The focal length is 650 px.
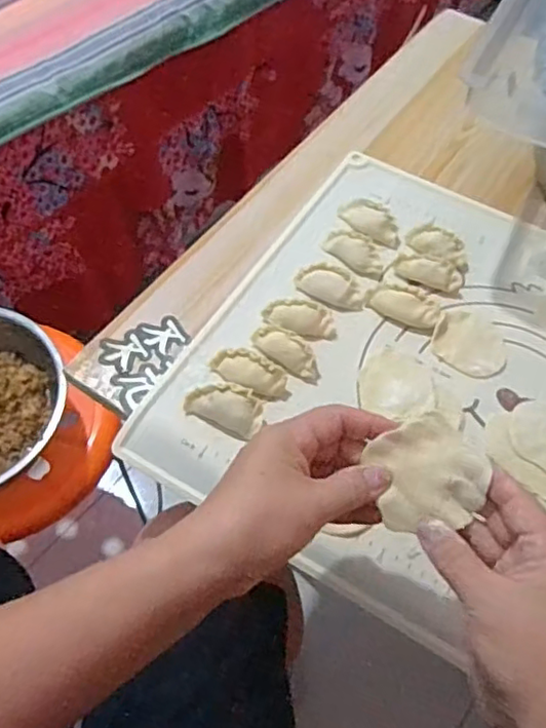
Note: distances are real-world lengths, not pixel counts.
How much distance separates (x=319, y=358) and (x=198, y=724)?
0.277m

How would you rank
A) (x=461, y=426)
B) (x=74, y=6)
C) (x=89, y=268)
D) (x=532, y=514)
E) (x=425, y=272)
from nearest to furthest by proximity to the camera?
(x=532, y=514) < (x=461, y=426) < (x=425, y=272) < (x=74, y=6) < (x=89, y=268)

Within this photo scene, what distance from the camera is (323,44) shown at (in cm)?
121.2

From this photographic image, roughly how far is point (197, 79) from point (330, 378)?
2.146 ft

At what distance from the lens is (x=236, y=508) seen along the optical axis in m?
0.321

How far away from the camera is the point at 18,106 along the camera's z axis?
2.502 feet

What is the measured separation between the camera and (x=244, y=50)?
1.034 meters

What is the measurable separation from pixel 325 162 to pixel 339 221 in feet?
0.263

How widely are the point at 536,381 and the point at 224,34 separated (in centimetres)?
73.5

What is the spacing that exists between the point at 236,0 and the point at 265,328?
0.672 meters

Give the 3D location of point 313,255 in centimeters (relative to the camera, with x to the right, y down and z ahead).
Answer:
(3.6, -9.8, 58.6)

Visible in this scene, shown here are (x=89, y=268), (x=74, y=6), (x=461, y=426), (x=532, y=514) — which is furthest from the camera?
(x=89, y=268)

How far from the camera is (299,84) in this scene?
1.208 m

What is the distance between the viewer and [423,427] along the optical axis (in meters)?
0.361

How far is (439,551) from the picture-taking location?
1.121 feet

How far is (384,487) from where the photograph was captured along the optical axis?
1.180ft

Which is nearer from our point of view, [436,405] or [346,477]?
[346,477]

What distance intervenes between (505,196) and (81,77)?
0.530 meters

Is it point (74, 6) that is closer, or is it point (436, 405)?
point (436, 405)

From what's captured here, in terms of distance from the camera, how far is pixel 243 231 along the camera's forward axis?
1.949 feet

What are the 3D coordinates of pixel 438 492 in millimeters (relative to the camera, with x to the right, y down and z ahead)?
(91, 71, 358)

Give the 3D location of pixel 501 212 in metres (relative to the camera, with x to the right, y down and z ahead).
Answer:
(0.220, -0.146, 0.632)

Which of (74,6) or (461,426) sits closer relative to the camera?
(461,426)
